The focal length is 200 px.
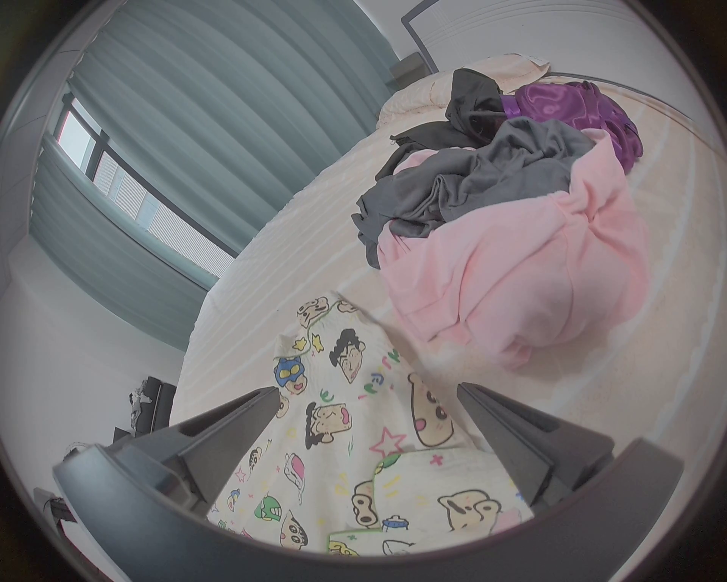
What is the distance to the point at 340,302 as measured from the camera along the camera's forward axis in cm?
24.4

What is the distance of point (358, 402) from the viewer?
14.2 cm

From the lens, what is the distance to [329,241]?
1.240ft

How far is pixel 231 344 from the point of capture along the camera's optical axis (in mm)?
431

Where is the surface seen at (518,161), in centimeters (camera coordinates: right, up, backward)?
(13.1, 10.9, -11.8)

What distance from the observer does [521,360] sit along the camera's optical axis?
10.8 cm

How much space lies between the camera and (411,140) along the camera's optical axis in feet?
0.86

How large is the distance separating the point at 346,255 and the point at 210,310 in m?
0.88

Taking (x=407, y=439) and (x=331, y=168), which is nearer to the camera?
(x=407, y=439)

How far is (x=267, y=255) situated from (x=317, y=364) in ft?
1.72

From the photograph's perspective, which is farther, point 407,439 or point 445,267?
point 445,267

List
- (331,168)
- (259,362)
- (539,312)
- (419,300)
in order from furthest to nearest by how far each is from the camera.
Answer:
(331,168), (259,362), (419,300), (539,312)

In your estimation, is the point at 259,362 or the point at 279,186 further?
the point at 279,186

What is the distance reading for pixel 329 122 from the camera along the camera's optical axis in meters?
0.96

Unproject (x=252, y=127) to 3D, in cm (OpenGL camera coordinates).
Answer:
(-65.0, 96.3, -84.8)

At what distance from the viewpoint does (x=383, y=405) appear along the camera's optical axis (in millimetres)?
132

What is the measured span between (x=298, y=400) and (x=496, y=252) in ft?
0.75

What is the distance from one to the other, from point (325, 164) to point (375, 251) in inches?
46.65

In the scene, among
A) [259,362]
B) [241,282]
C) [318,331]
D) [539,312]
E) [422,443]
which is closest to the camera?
[539,312]

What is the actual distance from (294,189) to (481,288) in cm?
136.0

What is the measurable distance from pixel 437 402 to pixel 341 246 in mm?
281

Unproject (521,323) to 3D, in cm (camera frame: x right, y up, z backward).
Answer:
(8.7, -1.7, -8.8)

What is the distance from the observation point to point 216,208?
3.578 ft
